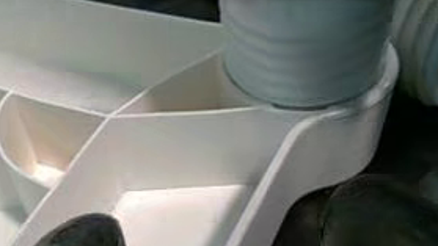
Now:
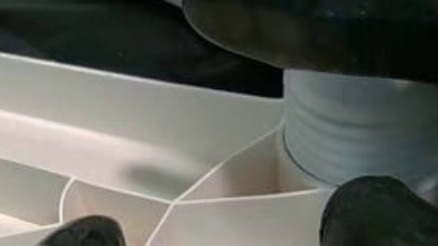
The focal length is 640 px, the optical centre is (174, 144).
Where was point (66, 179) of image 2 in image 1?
[3, 93]
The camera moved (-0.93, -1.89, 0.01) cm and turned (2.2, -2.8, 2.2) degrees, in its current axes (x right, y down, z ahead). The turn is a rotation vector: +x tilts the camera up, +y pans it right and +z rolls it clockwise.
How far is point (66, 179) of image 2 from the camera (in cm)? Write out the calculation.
In image 1: (3, 93)
Lens distortion: small
Without the rotation = (3, 93) rotated by (-2.2, 2.8, -2.2) degrees = (35, 124)
Shift in y = 124 - 179 = -55 px
Pixels from centre = 124 - 144 = -20 px
Depth = (focal length · move down - pixels from centre · move ahead) / shift = (640 · (-1.89) - (-20) · 0.01) / (-55) = (-1209.6 - (-0.2)) / (-55) = -1209.4 / (-55) = 22.0 cm
